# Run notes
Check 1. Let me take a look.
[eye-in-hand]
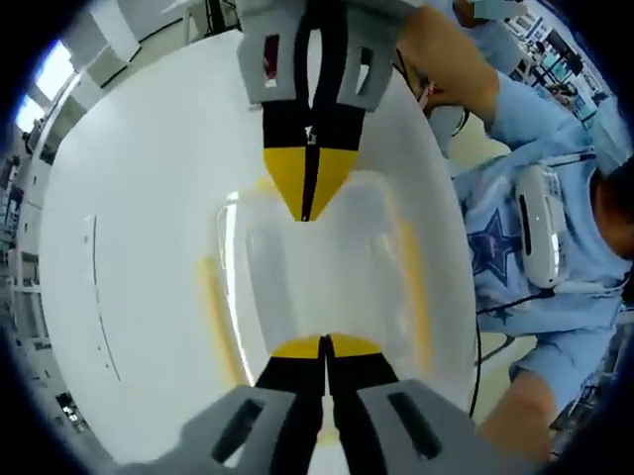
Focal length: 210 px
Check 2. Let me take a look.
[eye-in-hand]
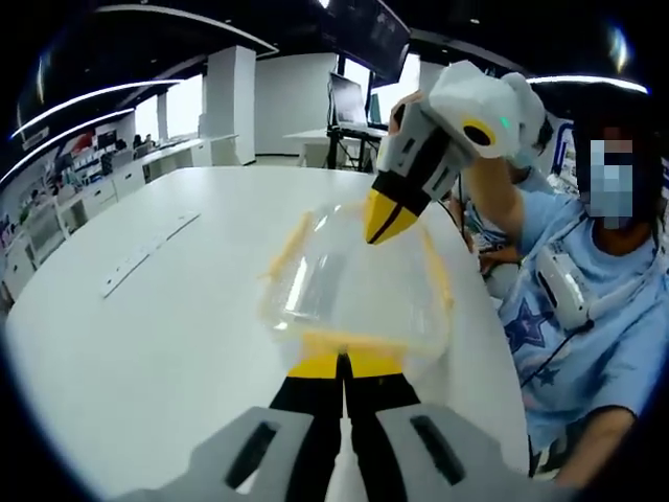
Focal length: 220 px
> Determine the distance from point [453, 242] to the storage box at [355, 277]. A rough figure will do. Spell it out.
Two hundred twenty-one millimetres.
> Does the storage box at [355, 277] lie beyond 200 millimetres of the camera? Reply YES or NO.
YES.
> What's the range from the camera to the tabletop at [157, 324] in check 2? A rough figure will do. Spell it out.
One hundred eighty-two millimetres.
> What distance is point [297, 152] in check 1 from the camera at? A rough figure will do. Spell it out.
Ninety millimetres.
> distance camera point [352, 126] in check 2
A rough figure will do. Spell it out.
Seven hundred sixty-six millimetres.
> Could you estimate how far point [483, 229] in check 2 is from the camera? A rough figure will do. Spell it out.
Seven hundred seventy-one millimetres.
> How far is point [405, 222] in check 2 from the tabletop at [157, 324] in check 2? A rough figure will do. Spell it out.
Two hundred ninety-six millimetres.
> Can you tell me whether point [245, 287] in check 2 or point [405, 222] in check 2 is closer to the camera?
Point [405, 222] in check 2.
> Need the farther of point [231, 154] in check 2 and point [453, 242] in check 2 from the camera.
Point [231, 154] in check 2.
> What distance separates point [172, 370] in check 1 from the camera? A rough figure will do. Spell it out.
One hundred sixty-eight millimetres.
